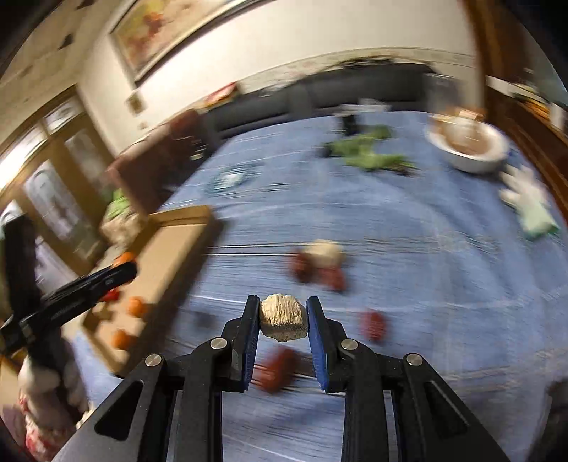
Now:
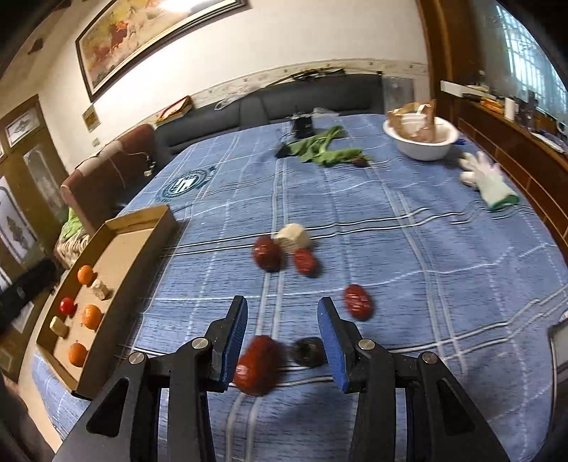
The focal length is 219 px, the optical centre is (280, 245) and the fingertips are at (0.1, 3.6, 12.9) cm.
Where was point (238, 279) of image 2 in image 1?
[270, 287]
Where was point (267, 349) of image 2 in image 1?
[288, 356]
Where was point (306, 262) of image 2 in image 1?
[333, 278]
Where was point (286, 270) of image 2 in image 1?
[314, 283]
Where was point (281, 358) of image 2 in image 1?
[298, 366]
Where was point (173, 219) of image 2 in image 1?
[214, 217]
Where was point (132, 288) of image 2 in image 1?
[175, 283]
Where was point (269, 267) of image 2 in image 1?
[300, 278]
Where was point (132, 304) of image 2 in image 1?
[174, 298]
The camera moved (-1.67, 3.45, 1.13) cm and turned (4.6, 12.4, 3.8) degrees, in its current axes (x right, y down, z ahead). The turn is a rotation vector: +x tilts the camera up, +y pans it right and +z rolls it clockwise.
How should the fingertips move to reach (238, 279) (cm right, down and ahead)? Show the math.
In image 1: (270, 287)
Lens distortion: small
Corrected for the turn = (270, 287) rotated by (-4.6, -12.4, -3.8) degrees = (224, 310)
Shift in y = 310 - 279 = 31 px
Pixels from centre = 310 - 245 = 65 px
Depth = (focal length * move down - pixels from centre * move ahead) / shift = (219 * 3.45 - 65 * 1.13) / 31 = (755.55 - 73.45) / 31 = 682.1 / 31 = 22.0 cm
Right of the camera ≈ -4.4 cm
Down from the camera ≈ 3.6 cm
From the fingertips = (right, down, depth) - fingertips = (-4.4, 3.6, 22.0) - (0.1, 3.6, 12.9) = (-4.5, 0.0, 9.1) cm
Between the fingers? no
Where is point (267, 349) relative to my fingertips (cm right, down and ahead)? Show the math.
In image 1: (288, 356)
Lens distortion: too large to triangulate
Depth by eye ≈ 14.3 cm
Right of the camera ≈ -0.9 cm
Down from the camera ≈ 7.4 cm
From the fingertips = (right, down, depth) - fingertips = (-0.9, 7.4, 14.3) - (0.1, 3.6, 12.9) = (-1.0, 3.8, 1.4) cm
Between the fingers? no
